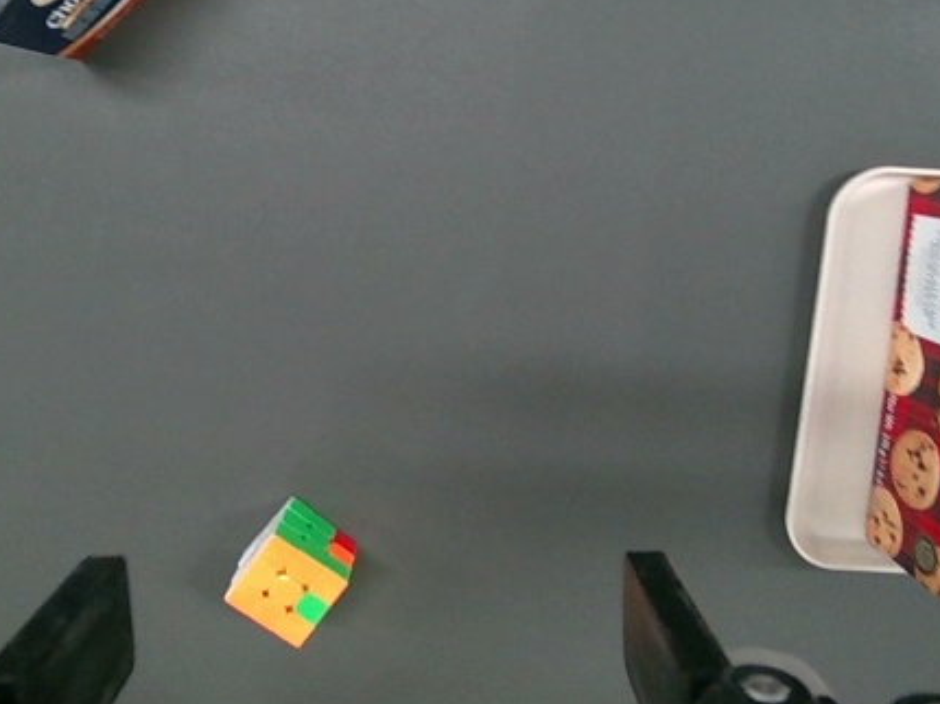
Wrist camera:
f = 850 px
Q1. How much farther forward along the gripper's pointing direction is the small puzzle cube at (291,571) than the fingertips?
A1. 32.3 centimetres

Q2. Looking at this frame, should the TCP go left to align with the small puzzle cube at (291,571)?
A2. Yes

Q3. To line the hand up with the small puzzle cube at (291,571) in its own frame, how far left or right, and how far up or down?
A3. 7.1 centimetres to the left; 17.7 centimetres down

